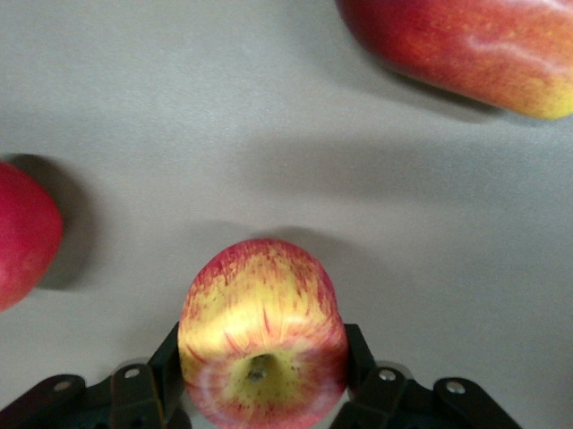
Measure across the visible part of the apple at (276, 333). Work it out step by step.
True size ~ 6.1 cm
Endpoints: (178, 333), (345, 333)
Size in pixels = 345 - 178 = 167 px
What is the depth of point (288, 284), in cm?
12.2
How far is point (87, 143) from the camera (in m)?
0.186
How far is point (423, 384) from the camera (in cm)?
21.1
